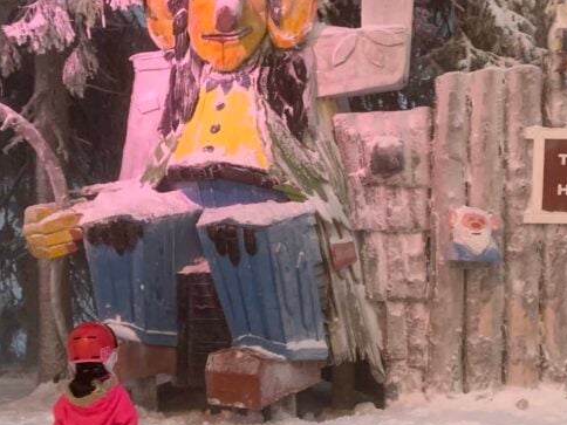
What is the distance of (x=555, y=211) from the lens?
509cm

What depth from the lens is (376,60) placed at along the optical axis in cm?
508

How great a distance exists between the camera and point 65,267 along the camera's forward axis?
573 cm

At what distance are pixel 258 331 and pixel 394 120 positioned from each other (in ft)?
4.83

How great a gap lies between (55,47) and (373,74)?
2.27 metres

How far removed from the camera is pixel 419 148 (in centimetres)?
526

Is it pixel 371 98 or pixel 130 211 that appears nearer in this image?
pixel 130 211

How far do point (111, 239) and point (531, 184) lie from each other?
2.30 m

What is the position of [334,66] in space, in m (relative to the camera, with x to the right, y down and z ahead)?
(0.28, -0.81, 5.14)

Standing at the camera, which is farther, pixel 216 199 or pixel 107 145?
pixel 107 145

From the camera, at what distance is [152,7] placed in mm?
5347

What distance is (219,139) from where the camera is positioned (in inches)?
193

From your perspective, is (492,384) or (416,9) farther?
(416,9)

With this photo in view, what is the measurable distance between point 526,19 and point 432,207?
104 inches

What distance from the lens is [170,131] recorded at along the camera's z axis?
5.19 metres

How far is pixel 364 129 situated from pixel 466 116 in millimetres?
565

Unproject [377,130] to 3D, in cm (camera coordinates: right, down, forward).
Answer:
(53, -47, 531)

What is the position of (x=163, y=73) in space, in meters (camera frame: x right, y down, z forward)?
(-0.72, -0.83, 5.42)

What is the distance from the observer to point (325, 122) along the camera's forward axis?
5.29 metres

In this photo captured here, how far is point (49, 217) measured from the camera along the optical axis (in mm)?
5108

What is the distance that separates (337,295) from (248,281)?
0.59 m
